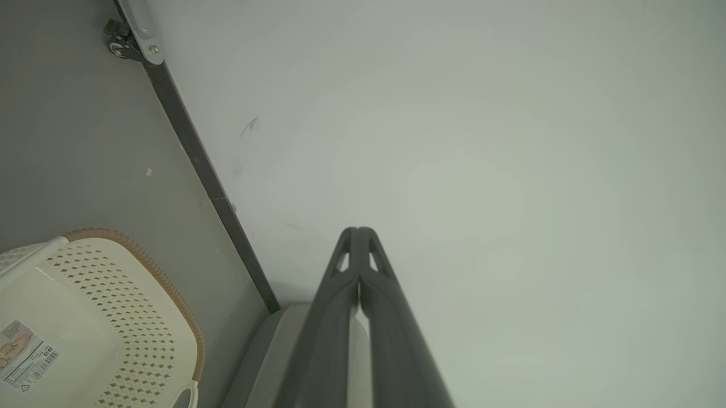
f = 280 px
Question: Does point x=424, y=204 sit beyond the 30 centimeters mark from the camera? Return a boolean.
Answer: true

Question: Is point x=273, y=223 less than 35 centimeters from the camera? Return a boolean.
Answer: false

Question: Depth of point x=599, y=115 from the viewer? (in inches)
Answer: 18.4

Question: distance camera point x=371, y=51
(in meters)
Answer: 0.456

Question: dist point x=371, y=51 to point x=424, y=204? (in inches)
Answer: 13.0

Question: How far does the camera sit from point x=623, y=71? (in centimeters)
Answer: 42.4

